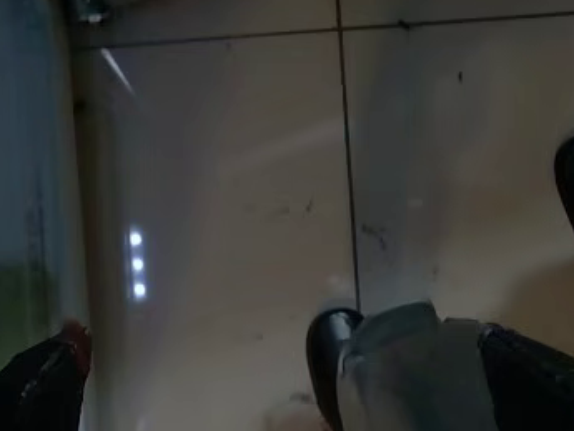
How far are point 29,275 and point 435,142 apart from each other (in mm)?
390

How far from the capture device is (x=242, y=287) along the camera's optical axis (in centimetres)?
64.2

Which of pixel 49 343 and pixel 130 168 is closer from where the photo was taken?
pixel 49 343

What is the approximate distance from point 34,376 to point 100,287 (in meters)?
0.559

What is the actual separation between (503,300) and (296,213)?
211 millimetres

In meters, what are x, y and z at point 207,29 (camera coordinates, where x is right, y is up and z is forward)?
(-0.075, 0.172, 0.639)

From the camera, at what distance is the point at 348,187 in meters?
0.648

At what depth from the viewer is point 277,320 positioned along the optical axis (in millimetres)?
643

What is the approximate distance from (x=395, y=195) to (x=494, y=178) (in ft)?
0.309

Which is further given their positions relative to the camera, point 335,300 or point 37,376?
point 335,300

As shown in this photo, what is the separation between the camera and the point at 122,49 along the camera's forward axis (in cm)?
62.9

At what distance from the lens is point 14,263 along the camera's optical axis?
41.7 centimetres

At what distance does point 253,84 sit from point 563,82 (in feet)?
0.943

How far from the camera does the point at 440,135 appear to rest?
65.3cm

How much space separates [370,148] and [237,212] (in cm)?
13.8

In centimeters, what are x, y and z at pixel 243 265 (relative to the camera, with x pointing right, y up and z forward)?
(-4.1, -4.7, 64.2)

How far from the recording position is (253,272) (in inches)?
25.28

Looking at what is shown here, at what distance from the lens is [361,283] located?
0.647 m

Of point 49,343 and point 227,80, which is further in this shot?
point 227,80

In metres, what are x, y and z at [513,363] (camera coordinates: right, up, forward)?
(0.034, -0.022, 0.102)

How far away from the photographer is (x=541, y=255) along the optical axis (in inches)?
25.65
